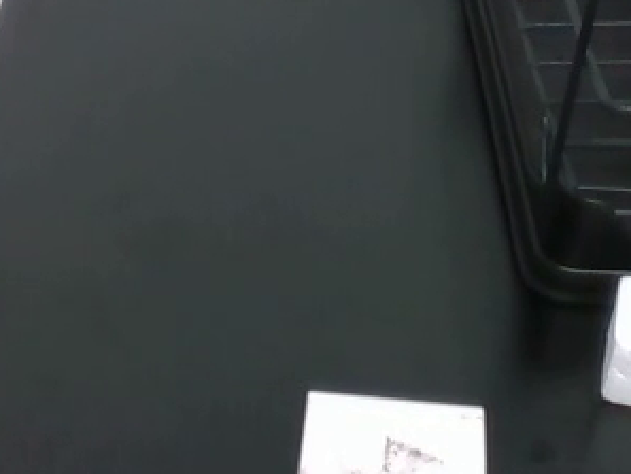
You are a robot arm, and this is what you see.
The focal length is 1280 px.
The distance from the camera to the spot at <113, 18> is 61.9 centimetres.
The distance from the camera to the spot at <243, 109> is 56.1 centimetres.
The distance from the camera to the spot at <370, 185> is 52.0 centimetres.
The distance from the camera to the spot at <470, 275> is 47.8 centimetres.
